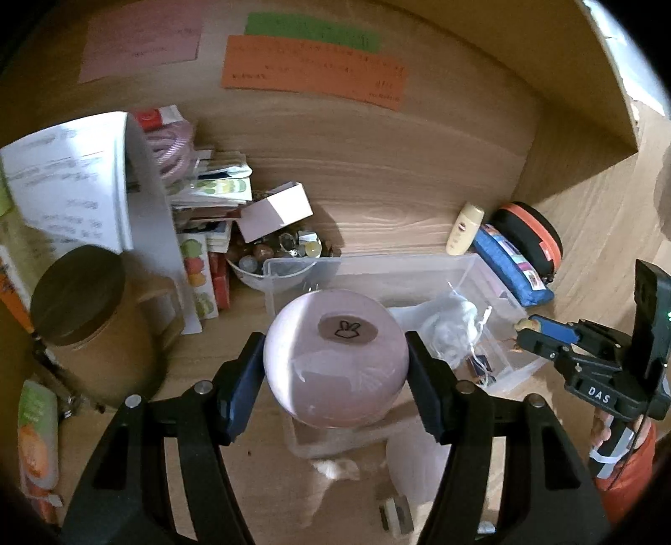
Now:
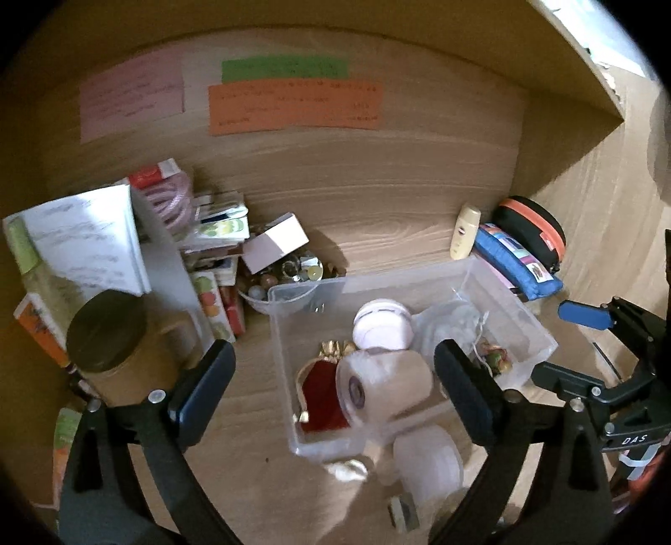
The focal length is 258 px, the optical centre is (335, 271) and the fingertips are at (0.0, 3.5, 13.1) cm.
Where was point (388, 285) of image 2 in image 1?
[385, 272]
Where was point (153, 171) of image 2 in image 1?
[152, 115]
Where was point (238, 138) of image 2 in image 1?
[251, 95]
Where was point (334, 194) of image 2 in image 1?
[341, 170]
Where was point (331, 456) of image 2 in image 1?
[320, 452]
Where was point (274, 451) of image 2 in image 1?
[256, 444]
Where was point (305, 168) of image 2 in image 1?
[317, 137]
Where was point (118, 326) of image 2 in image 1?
[92, 290]
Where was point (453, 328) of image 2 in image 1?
[457, 325]
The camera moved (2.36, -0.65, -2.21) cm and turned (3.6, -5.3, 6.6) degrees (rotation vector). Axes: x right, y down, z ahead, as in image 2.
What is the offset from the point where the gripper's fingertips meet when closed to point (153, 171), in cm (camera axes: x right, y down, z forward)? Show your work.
Same point in image 1: (152, 115)
Lens distortion: too large to triangulate
Depth ~ 18.8 cm
Right of the camera ~ -17.4 cm
Down from the camera ~ -9.6 cm
From the fingertips = (right, down, depth) - fingertips = (-17.4, -9.6, 18.8) - (0.0, 3.5, 13.1) = (-17.4, -13.1, 5.7) cm
Would the fingertips close on that exact spot? no
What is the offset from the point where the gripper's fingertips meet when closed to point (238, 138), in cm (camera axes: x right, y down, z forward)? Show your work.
Same point in image 1: (251, 95)
Lens distortion: too large to triangulate
Depth ~ 24.9 cm
Right of the camera ~ -10.9 cm
Down from the camera ~ -15.0 cm
From the fingertips = (right, down, depth) - fingertips = (-10.9, -15.0, 24.9) - (0.0, 3.5, 13.1) = (-10.9, -18.5, 11.8) cm
Would the fingertips close on that exact spot? no
